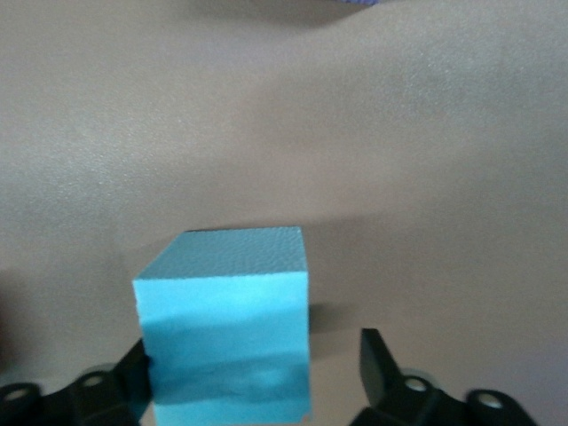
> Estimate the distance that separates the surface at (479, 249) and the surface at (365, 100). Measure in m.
0.094 m
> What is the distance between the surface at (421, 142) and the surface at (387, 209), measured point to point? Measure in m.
0.034 m
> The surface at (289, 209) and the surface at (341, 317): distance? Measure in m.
0.064 m
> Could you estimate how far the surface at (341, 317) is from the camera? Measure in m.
0.181 m
